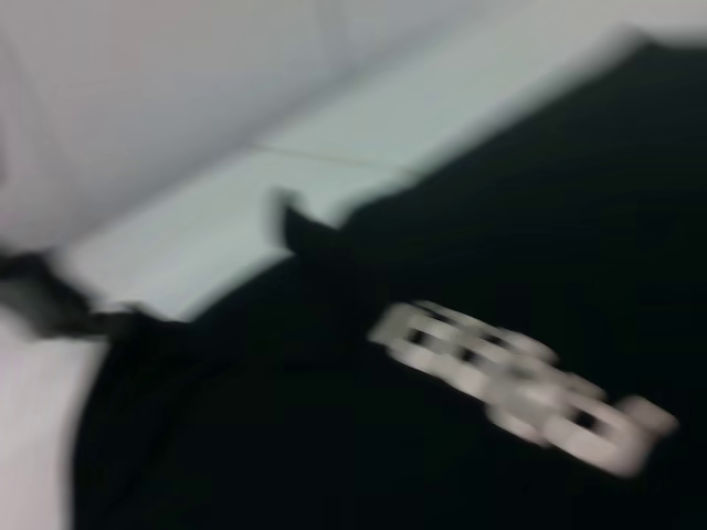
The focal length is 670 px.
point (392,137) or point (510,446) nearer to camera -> point (510,446)
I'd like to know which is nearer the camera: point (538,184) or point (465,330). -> point (465,330)
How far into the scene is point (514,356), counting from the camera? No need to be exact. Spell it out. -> thirty-six centimetres
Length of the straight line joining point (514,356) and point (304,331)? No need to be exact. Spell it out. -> fifteen centimetres
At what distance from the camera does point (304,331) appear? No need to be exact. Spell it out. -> forty-five centimetres
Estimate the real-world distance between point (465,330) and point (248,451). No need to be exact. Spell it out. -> fourteen centimetres
